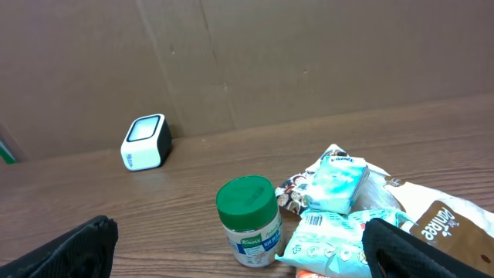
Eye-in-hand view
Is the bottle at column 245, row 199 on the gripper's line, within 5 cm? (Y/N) N
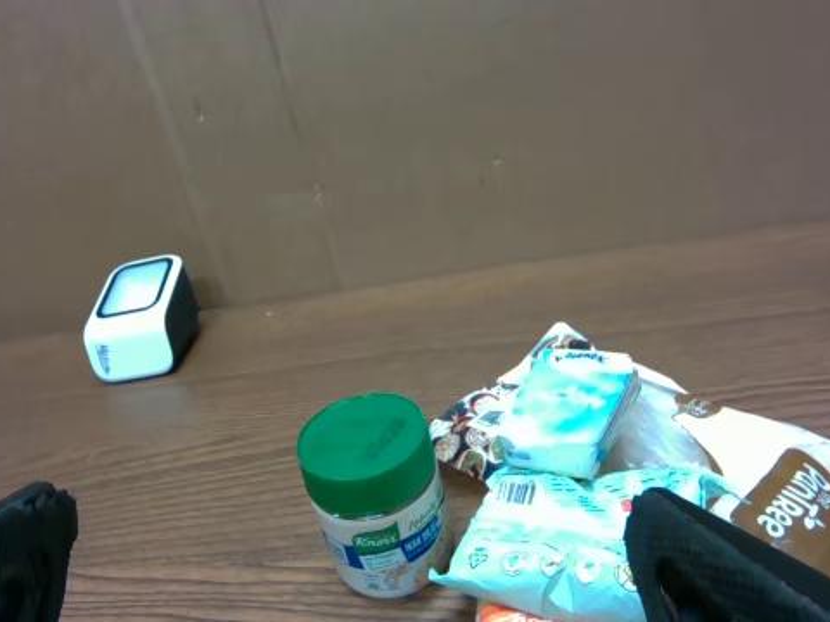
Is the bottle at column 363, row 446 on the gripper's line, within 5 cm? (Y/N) N
